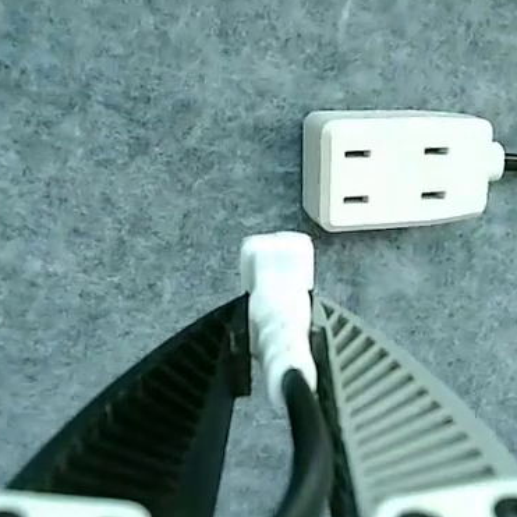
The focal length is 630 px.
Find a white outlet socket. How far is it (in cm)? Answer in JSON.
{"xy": [402, 167], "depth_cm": 17.3}
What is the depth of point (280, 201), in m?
0.185
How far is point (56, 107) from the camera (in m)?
0.164
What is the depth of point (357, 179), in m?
0.170
